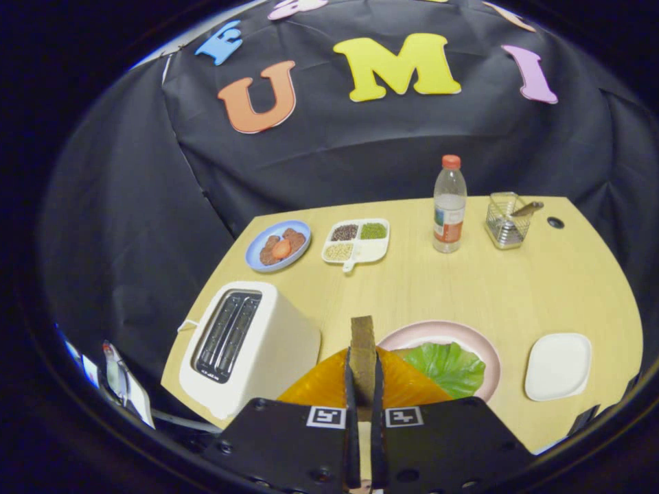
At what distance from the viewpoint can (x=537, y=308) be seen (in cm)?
24.7

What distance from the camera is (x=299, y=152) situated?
0.70 m

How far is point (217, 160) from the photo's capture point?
2.508 feet

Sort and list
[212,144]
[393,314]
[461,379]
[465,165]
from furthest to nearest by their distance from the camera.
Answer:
[212,144], [465,165], [393,314], [461,379]

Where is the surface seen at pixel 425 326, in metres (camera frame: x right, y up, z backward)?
(0.140, -0.139, -0.292)

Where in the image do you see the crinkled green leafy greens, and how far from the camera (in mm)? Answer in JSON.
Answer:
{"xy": [447, 367], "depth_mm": 226}

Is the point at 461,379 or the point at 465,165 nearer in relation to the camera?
the point at 461,379

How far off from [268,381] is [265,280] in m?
0.36

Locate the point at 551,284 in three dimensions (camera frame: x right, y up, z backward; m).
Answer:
(0.432, -0.086, -0.261)

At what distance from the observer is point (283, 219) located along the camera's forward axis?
753 mm

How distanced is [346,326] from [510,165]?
79.0 centimetres

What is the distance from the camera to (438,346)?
260 mm

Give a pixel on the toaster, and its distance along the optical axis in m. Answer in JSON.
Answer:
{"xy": [246, 344], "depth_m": 0.203}

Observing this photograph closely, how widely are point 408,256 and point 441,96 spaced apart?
0.58m

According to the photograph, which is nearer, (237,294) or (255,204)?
(237,294)

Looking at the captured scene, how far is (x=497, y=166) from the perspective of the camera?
55.0cm

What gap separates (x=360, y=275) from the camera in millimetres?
456

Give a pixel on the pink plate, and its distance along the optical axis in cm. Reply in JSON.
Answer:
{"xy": [437, 333], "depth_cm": 28.5}

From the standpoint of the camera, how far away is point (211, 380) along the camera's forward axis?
0.17 m

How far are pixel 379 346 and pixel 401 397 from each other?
0.24 meters
